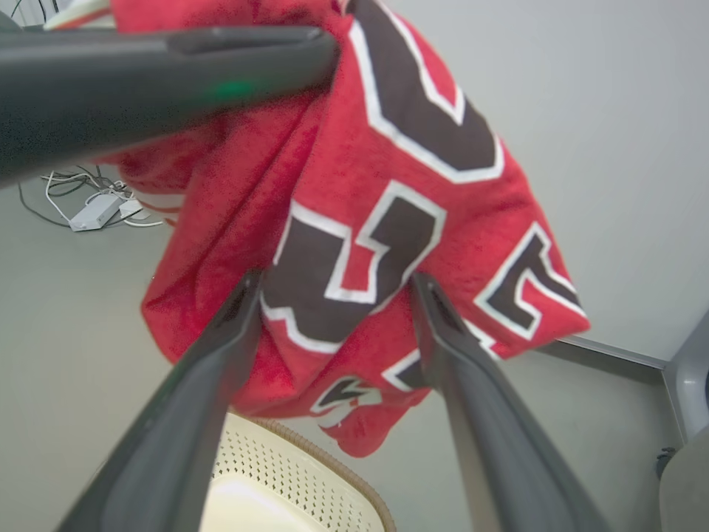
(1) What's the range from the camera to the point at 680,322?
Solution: Approximately 53.1cm.
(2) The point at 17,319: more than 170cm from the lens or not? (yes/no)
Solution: no
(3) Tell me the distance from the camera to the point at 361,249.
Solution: Maybe 8.5cm.
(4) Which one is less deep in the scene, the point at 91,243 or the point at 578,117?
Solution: The point at 578,117 is closer.
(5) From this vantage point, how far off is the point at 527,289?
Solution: Maybe 10.2cm.
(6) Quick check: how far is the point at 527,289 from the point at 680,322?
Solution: Around 61.4cm.
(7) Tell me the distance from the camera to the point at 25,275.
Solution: Estimated at 85.2cm.
